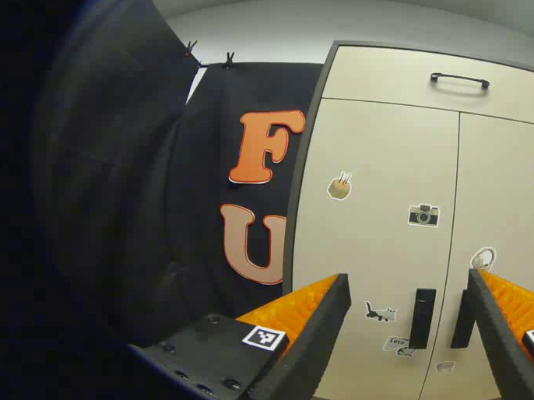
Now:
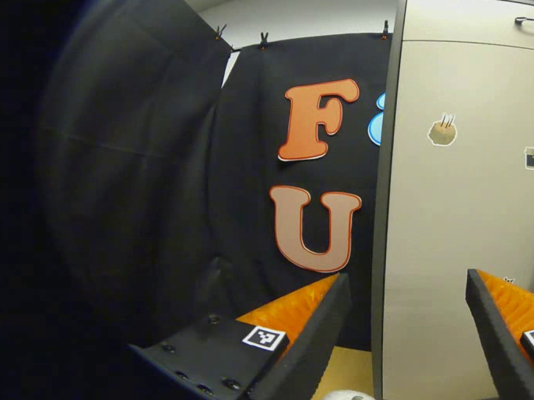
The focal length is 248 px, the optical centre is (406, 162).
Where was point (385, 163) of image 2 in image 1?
[293, 209]
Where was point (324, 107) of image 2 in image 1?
[272, 136]
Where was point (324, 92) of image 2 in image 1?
[275, 120]
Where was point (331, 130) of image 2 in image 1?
[276, 158]
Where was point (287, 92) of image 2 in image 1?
[242, 117]
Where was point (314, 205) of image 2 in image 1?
[258, 224]
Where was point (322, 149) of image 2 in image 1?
[267, 176]
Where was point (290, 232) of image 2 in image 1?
[237, 246]
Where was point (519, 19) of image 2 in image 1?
[435, 76]
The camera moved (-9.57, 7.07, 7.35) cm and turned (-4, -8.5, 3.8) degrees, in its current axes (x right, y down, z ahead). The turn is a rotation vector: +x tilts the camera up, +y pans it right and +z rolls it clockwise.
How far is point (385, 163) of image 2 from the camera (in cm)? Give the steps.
In image 1: (293, 209)
Lens distortion: too large to triangulate
Estimated depth ≈ 33.2 cm
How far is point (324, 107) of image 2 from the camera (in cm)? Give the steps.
In image 1: (272, 136)
Lens distortion: too large to triangulate
Estimated depth ≈ 79.7 cm
